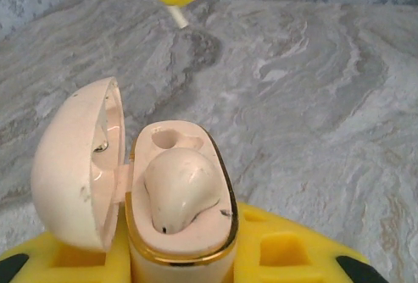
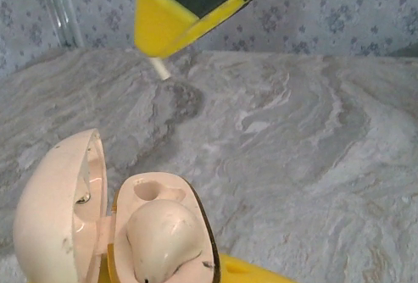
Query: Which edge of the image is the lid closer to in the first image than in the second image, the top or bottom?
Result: top
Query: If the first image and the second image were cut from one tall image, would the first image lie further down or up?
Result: down
